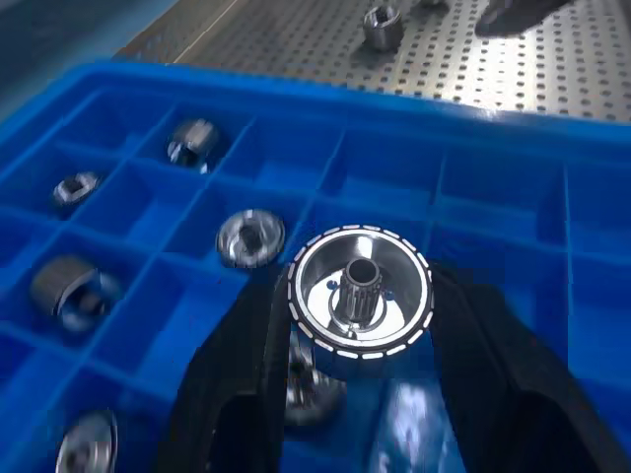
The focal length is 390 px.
Q1. Between the surface at x=573, y=369 and the surface at x=255, y=71, which is at greater depth?
A1. The surface at x=255, y=71

Q2. Give me the direct distance from the surface at x=230, y=34 to the surface at x=564, y=224. A rough figure will do.
A2. Roughly 15 in

Q3. Give an estimate of the distance between the surface at x=573, y=369 and the surface at x=5, y=223. A rough figure will do.
A3. Roughly 11 in

Q4. 2 in — is the surface at x=370, y=294 closer than that to the camera? (yes/no)
A4. No

Q5. The surface at x=190, y=214 vs the surface at x=230, y=34, which is nearer the lens?
A5. The surface at x=190, y=214

